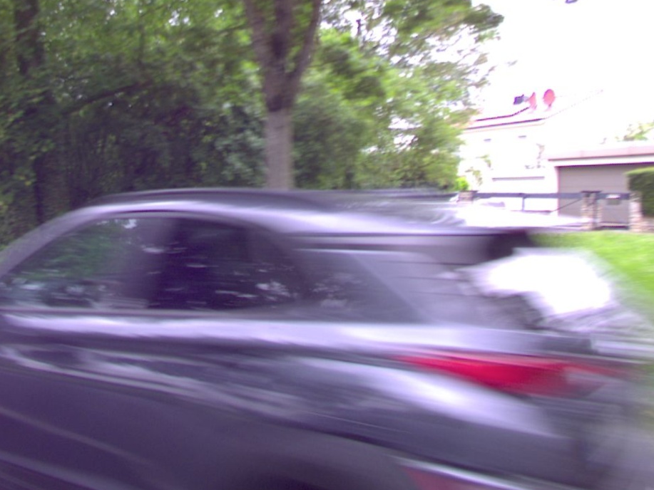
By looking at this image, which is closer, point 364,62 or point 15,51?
point 364,62

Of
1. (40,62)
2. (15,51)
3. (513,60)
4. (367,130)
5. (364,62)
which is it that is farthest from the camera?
(513,60)

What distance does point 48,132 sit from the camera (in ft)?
41.4

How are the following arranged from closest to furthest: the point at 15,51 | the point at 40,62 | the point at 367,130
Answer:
the point at 40,62, the point at 15,51, the point at 367,130

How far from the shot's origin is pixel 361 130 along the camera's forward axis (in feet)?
53.8

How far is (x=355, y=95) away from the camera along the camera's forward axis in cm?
1253

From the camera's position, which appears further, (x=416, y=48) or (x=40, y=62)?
(x=416, y=48)

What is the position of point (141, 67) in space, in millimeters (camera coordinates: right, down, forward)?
(-3992, -3735, 14789)

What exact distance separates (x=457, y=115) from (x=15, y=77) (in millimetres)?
8697

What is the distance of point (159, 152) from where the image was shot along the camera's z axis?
15086 millimetres

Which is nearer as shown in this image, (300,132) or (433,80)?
(433,80)

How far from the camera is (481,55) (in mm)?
21403

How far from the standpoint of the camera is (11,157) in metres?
13.2

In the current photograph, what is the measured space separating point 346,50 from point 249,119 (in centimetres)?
354

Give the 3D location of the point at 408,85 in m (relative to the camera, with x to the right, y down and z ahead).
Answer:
(1.62, -3.16, 14.71)

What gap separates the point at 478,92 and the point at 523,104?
29.1 meters

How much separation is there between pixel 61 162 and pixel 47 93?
4.58ft

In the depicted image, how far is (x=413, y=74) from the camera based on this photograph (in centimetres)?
1488

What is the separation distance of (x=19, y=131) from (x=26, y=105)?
568mm

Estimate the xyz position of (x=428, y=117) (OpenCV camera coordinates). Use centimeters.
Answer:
(215, -270, 1569)

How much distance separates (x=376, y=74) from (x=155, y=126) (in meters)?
5.01

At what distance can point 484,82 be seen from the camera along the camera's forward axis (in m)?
20.9

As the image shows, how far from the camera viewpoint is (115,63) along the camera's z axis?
13.5 metres
